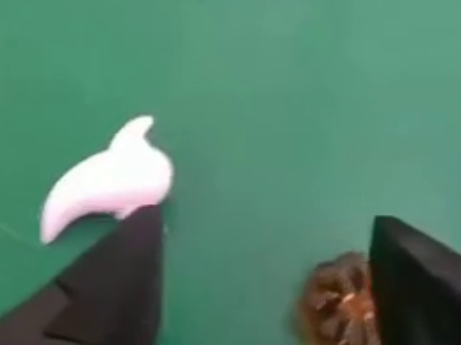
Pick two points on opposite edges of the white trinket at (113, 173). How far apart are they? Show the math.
Physical span: about 3.0 cm
Opposite edges: (43, 202), (164, 154)
Span in the image = sqrt((164 - 43)^2 + (202 - 154)^2) = 130 px
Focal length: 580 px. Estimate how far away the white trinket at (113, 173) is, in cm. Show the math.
Distance from the camera = focal length * physical span / span in the image = 580 * 3.0 / 130 = 13.4 cm
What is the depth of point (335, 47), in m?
0.159
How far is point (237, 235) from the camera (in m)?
0.133
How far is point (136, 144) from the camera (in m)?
0.138
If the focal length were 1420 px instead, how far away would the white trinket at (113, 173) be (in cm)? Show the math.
Distance from the camera = focal length * physical span / span in the image = 1420 * 3.0 / 130 = 32.8 cm
